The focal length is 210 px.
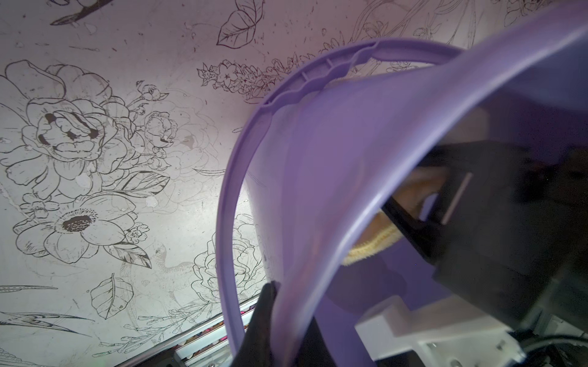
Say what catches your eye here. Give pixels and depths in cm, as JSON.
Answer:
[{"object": "wall", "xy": [184, 55], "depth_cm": 18.7}]

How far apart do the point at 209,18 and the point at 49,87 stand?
14.1 centimetres

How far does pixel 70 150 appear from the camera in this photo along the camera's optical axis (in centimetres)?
18.2

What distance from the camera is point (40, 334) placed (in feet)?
0.728

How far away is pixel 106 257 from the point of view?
0.220m

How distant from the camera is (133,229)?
0.722 feet

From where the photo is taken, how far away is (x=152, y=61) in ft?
0.594

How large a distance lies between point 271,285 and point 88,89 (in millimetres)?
213

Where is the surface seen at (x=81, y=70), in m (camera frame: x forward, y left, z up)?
(0.168, 0.166, 0.084)

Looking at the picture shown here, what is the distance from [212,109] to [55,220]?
178 mm

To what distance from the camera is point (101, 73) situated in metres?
0.173

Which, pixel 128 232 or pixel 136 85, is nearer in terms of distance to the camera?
pixel 136 85

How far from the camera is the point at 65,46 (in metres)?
0.161

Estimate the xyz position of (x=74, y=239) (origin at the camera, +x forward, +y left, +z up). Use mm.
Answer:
(205, 209, -56)

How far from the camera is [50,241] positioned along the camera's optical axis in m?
0.198

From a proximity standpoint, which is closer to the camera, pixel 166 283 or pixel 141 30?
pixel 141 30

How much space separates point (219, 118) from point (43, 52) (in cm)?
13.5

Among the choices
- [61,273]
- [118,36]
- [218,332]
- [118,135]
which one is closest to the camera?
[118,36]
